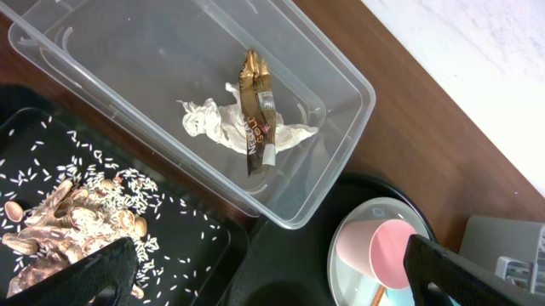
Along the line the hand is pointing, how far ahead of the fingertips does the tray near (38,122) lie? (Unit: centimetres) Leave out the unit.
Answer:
17.9
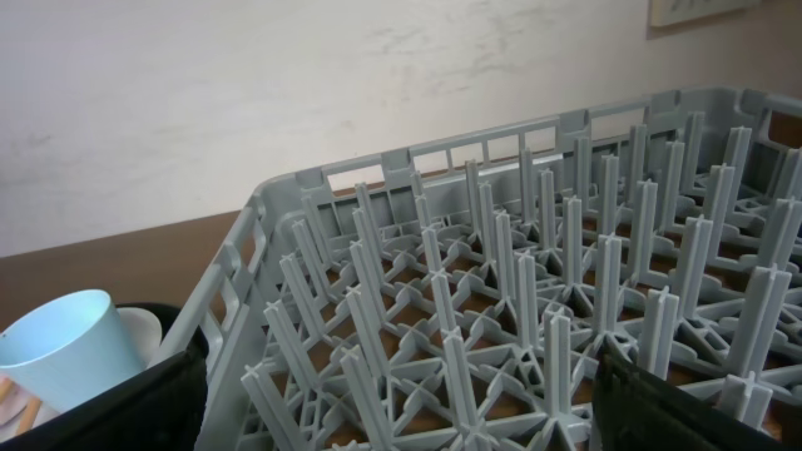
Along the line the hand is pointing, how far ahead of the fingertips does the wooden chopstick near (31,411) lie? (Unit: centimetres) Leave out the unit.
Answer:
16.1
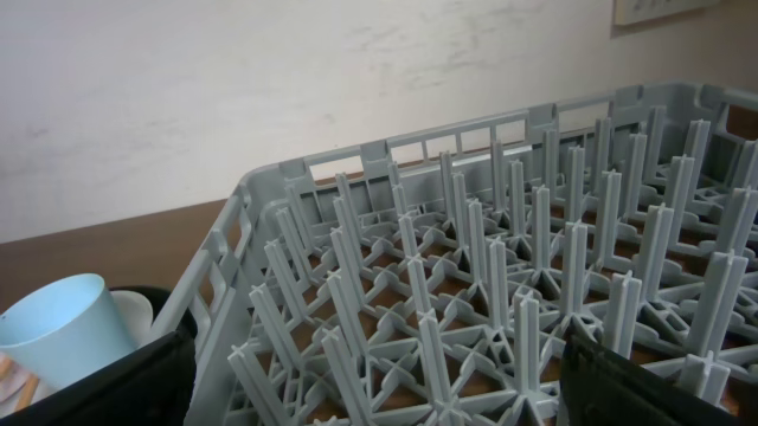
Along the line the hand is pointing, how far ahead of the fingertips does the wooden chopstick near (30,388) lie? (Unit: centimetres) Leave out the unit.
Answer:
16.1
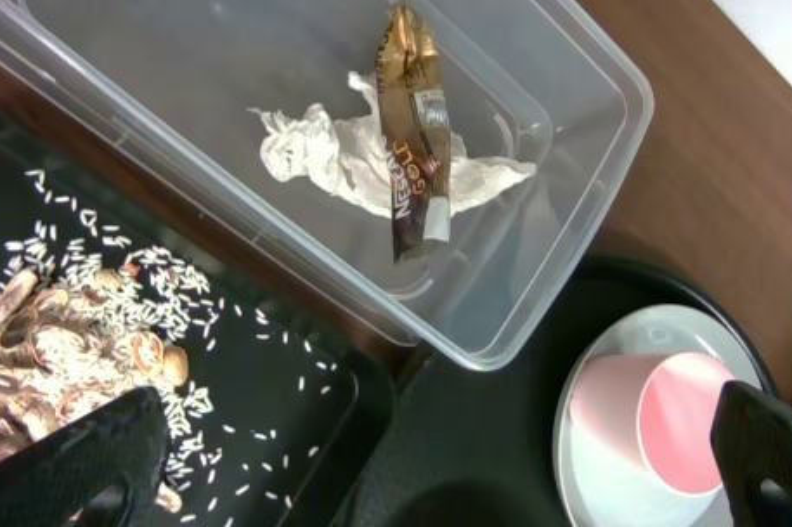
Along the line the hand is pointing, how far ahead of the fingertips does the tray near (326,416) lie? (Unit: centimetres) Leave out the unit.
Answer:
16.3
